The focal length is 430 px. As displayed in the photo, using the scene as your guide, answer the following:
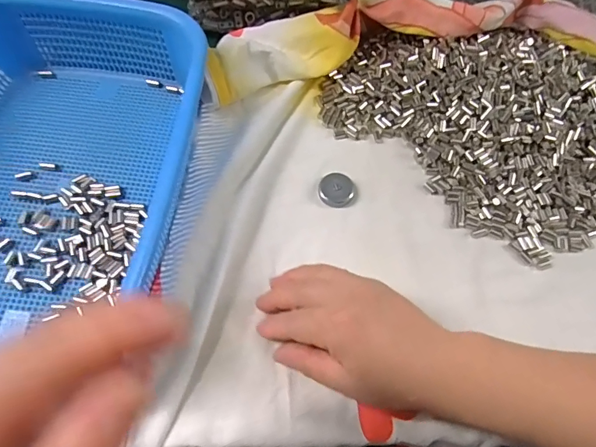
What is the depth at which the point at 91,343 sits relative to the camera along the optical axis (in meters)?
0.130

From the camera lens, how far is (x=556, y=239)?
334 millimetres

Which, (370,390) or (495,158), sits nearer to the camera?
(370,390)

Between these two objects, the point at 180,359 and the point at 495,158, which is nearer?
the point at 180,359

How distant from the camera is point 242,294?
12.62 inches

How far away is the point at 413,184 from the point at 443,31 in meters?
0.157

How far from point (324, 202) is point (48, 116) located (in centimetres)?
25.0

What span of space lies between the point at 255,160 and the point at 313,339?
0.167 metres

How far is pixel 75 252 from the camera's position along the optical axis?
1.076ft

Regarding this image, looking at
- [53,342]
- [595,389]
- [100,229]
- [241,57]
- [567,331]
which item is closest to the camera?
[53,342]

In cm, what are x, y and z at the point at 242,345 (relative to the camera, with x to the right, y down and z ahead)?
(-3.8, 8.6, 30.5)

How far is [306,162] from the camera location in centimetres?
37.4

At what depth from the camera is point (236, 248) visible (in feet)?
1.087

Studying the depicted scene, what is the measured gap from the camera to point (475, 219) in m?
0.344

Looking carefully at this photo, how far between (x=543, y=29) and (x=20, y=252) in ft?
1.616

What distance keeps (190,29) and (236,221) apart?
0.503 feet

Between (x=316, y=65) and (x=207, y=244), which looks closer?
(x=207, y=244)

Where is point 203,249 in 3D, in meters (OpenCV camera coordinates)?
(-0.069, 0.019, 0.322)

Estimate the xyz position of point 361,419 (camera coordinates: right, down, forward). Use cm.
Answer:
(4.3, 13.1, 28.4)

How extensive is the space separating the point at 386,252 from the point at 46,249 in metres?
0.255

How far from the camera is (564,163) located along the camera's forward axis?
35.4cm

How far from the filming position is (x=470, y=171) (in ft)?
1.170

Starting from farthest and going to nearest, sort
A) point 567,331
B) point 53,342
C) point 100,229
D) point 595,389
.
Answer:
point 100,229, point 567,331, point 595,389, point 53,342
